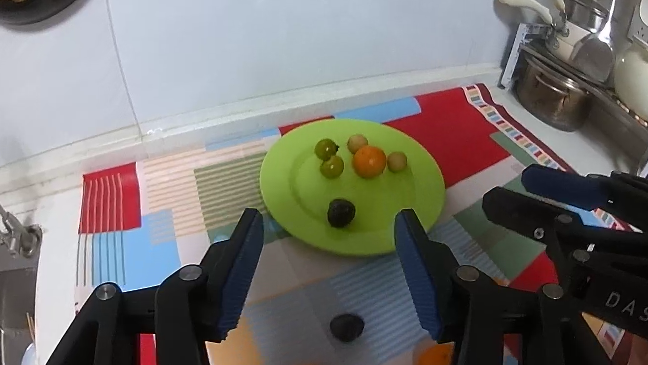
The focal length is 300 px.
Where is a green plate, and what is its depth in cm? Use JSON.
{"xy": [295, 189], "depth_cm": 34.4}
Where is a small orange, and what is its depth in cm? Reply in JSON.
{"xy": [369, 162], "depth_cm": 35.2}
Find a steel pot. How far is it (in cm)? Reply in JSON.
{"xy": [555, 98], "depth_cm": 48.0}
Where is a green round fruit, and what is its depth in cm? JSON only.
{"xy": [325, 149], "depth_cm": 37.8}
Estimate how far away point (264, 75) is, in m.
0.385
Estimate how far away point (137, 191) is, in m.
0.320
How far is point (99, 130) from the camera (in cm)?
31.1
